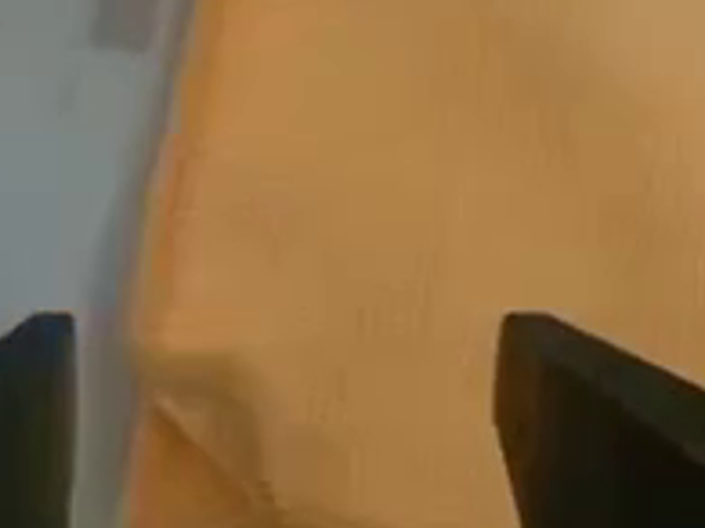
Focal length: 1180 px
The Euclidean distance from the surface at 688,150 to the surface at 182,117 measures 7.5 cm.
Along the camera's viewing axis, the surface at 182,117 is 15.9 cm out.
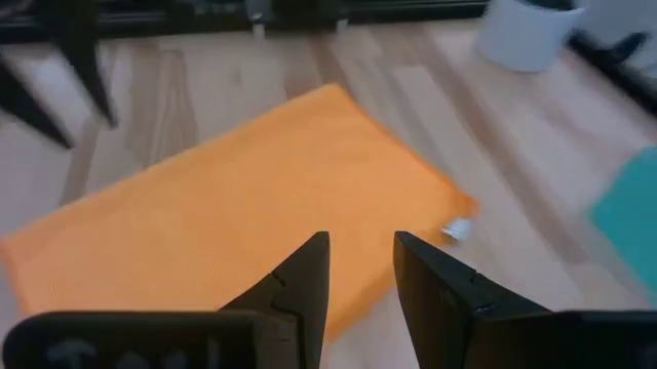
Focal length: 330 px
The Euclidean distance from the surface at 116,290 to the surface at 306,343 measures 21.5 cm.
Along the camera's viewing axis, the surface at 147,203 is 25.8 cm out.
